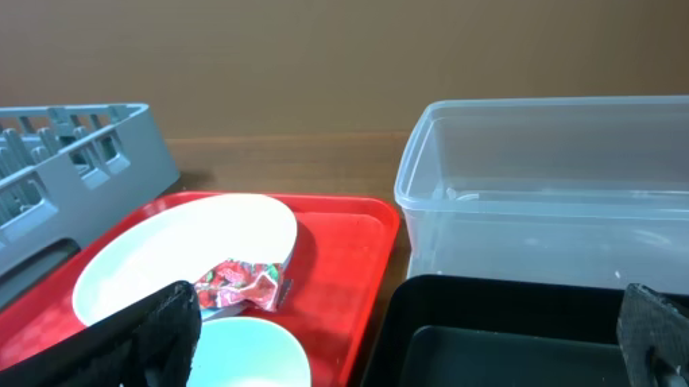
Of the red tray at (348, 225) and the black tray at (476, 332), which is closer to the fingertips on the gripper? the black tray
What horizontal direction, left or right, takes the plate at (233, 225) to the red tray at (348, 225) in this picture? right
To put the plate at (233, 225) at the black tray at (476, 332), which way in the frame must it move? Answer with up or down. down
